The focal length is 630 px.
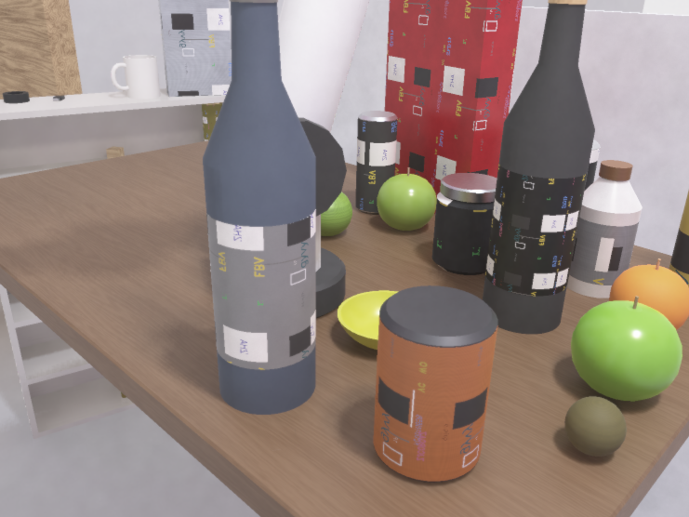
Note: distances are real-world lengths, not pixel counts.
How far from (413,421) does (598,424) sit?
0.128 meters

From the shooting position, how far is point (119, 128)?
1.614 m

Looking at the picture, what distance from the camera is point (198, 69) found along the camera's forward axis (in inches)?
60.15

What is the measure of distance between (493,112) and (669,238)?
16.23 inches

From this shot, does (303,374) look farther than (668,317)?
No

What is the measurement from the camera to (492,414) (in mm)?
473

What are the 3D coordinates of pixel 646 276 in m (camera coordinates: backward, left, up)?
(-0.558, -0.270, -0.016)

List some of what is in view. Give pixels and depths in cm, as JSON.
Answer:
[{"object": "ball", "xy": [595, 426], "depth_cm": 41.4}, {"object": "can", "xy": [432, 381], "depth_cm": 37.2}, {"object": "bottle", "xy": [542, 177], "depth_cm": 52.1}]

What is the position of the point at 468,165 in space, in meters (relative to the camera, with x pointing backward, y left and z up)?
(-0.800, -0.158, 0.119)

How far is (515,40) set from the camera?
763mm

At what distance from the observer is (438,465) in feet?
1.303

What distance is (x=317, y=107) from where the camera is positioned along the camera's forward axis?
1.771 feet

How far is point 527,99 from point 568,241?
129mm

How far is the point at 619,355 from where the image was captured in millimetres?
456

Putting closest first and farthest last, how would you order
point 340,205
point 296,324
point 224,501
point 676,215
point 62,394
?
point 296,324 → point 340,205 → point 676,215 → point 224,501 → point 62,394

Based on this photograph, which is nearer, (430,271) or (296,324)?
(296,324)

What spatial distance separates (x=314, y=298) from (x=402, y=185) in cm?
34.8

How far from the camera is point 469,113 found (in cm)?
77.9
